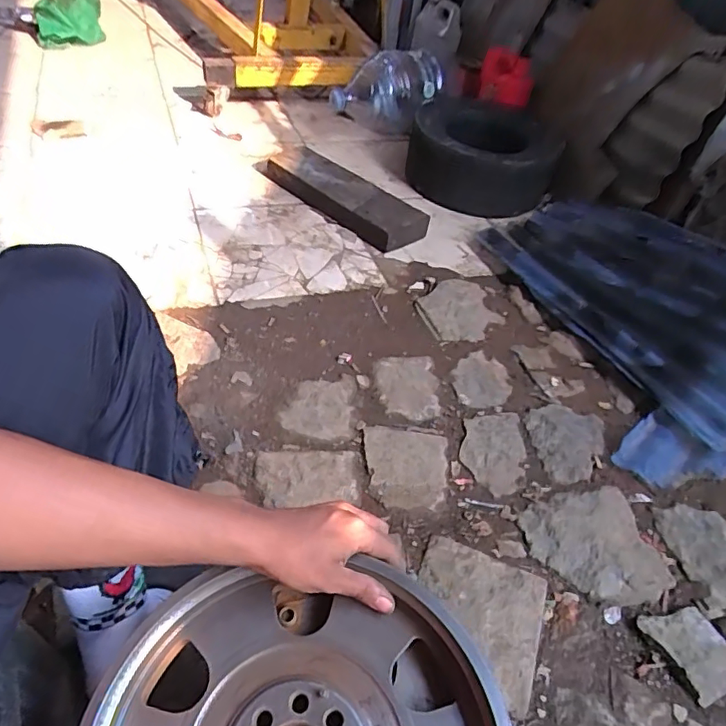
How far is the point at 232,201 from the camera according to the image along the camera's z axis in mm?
1526

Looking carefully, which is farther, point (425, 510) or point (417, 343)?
point (417, 343)

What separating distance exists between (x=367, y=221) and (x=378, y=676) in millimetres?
1174

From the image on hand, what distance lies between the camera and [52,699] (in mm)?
493

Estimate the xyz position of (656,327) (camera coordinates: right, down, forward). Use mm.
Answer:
(606, -70, 1114)

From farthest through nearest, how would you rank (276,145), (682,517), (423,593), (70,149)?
(276,145) → (70,149) → (682,517) → (423,593)

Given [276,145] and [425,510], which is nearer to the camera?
[425,510]

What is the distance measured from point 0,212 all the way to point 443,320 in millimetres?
1093

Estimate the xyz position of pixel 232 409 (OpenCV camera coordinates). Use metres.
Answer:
(-0.235, 0.085, 0.933)

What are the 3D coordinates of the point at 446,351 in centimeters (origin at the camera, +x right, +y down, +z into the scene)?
(17.8, -2.1, 113.5)

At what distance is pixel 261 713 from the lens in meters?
0.386

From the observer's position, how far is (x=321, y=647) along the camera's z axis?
41.9 centimetres

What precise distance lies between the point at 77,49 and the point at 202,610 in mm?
2244

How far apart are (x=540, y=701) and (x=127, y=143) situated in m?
1.694

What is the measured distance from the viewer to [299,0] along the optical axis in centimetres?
199.9

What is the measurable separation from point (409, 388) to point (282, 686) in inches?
26.97

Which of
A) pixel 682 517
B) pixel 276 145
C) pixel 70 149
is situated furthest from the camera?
pixel 276 145

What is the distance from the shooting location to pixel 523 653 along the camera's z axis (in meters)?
0.687

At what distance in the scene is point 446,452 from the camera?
0.925 metres

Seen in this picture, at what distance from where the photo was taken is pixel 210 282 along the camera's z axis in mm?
1204

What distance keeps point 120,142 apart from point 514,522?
4.987 feet

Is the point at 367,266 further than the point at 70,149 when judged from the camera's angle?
No

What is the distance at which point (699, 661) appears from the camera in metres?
0.693
